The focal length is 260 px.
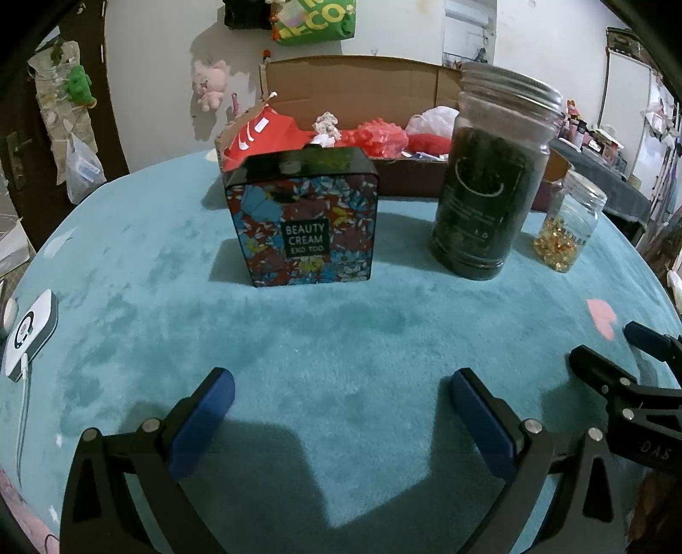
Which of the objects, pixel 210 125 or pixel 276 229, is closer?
pixel 276 229

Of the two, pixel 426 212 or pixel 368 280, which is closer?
pixel 368 280

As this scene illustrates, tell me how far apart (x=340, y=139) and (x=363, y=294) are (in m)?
0.291

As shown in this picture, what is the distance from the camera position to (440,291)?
0.144 meters

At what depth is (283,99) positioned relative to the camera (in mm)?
324

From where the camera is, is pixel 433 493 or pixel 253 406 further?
pixel 253 406

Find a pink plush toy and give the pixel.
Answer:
(209, 83)

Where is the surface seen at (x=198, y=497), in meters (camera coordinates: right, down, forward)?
(-0.057, 0.081, 0.069)

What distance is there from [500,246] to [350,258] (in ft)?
0.294

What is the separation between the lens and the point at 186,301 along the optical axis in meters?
0.136

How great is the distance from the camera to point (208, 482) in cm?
7.5

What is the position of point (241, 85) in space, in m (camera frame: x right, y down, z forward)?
(-0.462, -0.973, 0.850)

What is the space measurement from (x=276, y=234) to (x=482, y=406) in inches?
4.44

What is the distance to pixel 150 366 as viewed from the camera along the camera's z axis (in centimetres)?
10.7

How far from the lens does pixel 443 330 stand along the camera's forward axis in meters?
0.126

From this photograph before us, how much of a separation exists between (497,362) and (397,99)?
1.381 feet

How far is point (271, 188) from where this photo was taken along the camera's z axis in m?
0.099

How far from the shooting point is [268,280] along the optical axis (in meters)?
0.141
